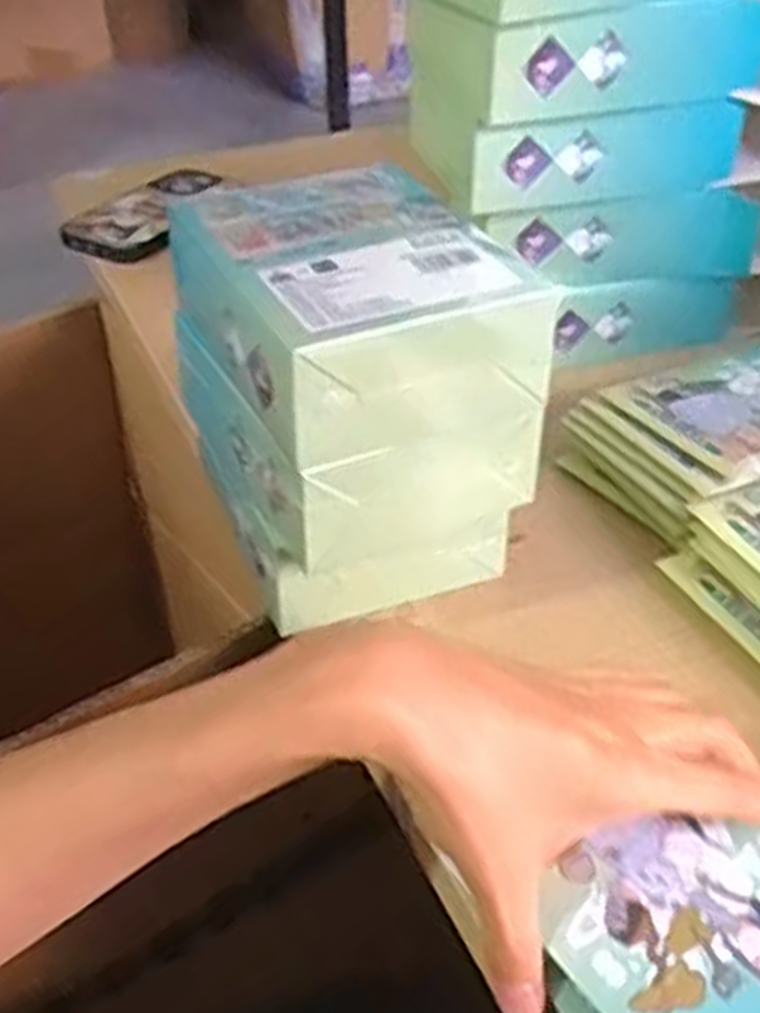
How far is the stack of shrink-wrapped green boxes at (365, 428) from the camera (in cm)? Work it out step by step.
Edge pixels: (365, 168), (365, 616)
Real span: about 20.8 cm
Apparent span = 616 - 168 = 448 px
Focal length: about 1140 px
Distance = focal length * real span / apparent span = 1140 * 20.8 / 448 = 52.9 cm
